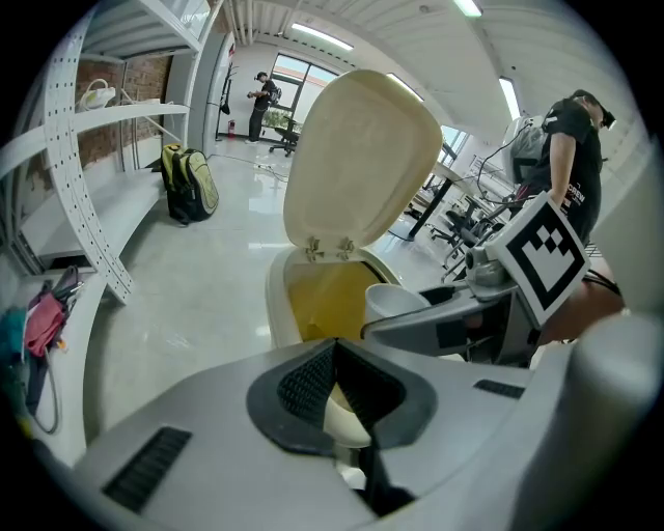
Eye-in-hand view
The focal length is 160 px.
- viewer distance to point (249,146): 2389 mm
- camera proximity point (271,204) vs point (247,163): Point (271,204)
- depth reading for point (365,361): 77 mm
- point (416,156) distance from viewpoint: 166 mm
